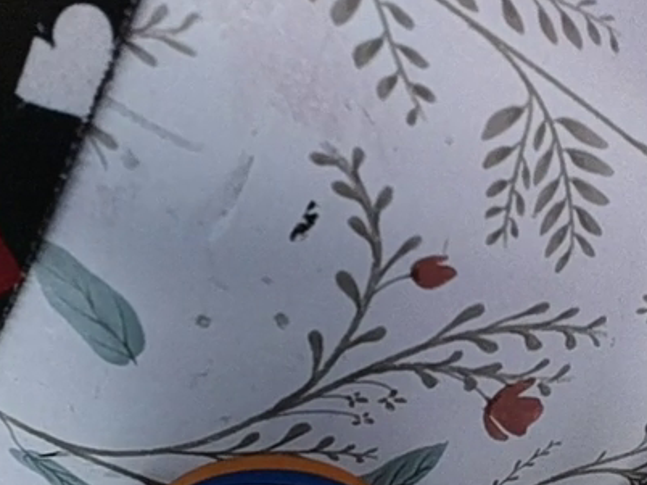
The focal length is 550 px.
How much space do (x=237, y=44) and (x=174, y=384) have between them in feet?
0.17

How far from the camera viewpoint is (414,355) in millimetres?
84

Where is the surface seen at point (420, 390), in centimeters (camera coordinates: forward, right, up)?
(8.6, 1.6, -2.4)

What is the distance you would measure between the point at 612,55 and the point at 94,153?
0.249 feet

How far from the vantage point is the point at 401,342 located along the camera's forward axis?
3.26 inches

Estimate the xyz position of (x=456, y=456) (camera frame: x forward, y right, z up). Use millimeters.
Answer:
(92, 25, -38)

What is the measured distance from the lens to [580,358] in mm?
88

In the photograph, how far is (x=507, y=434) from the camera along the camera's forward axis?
0.301 ft

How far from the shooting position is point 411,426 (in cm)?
8.8

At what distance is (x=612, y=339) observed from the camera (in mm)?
88

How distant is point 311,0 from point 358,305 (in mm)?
43

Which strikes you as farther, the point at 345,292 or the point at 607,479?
the point at 607,479

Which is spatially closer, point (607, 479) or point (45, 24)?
point (45, 24)

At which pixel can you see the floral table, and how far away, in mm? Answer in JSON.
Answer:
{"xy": [420, 155], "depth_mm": 74}

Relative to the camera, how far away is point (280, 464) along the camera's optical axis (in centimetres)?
8.6

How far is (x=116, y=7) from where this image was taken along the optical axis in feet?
0.20
